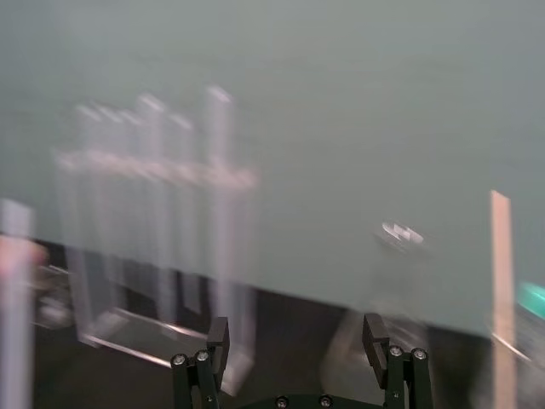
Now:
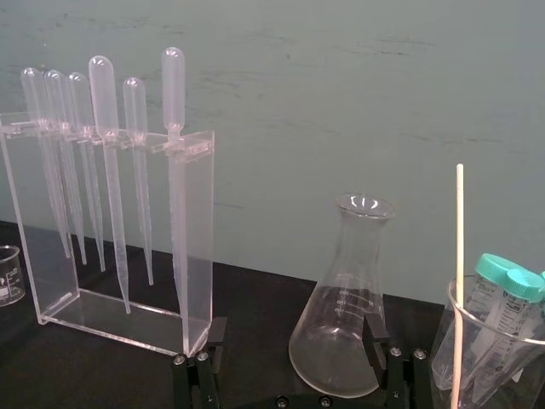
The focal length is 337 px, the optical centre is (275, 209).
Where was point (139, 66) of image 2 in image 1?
[174, 94]
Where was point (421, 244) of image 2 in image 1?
[454, 266]
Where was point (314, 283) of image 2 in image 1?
[346, 309]
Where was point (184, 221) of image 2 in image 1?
[225, 249]
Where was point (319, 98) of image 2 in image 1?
[348, 121]
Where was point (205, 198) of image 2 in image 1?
[244, 226]
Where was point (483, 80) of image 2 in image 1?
[516, 101]
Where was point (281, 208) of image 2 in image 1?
[310, 229]
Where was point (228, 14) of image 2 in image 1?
[259, 43]
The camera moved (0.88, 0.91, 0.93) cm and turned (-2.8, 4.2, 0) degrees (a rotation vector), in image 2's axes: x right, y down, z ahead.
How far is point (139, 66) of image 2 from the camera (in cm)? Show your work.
Same point in image 1: (174, 94)
Lens distortion: small
With the camera's turn undone = (174, 94) rotated by (2.8, -4.2, 0) degrees = (144, 72)
Shift in y = 72 - 66 = 6 px, too small to triangulate
Estimated depth: about 63.5 cm
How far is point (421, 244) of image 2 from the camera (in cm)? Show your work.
Same point in image 1: (454, 266)
Lens distortion: small
With the camera's turn undone = (454, 266) rotated by (2.8, -4.2, 0) degrees = (422, 247)
Shift in y = 247 - 244 = 3 px, too small to triangulate
Estimated depth: about 62.1 cm
